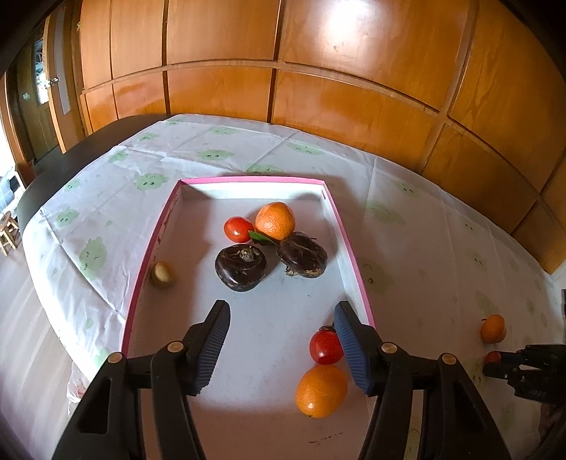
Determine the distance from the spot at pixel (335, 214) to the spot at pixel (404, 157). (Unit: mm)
337

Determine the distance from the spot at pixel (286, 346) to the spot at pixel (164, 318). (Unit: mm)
105

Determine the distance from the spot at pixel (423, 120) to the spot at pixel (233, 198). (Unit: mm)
423

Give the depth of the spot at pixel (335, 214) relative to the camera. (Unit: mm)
225

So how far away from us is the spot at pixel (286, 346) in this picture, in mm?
160

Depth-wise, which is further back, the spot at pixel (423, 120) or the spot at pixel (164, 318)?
spot at pixel (423, 120)

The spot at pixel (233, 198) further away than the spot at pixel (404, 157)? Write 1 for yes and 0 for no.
0

